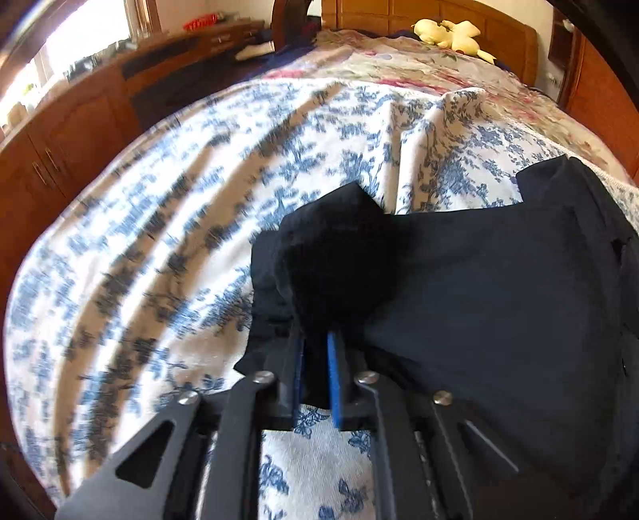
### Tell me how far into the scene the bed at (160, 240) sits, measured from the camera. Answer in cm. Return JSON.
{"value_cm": 14.3}

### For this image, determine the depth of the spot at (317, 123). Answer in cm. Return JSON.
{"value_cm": 23.2}

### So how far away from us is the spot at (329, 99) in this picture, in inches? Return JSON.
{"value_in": 11.2}

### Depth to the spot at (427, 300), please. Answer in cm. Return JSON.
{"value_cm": 11.3}

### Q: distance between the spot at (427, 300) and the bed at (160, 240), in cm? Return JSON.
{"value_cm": 16.9}

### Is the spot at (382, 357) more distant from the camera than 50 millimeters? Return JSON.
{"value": true}

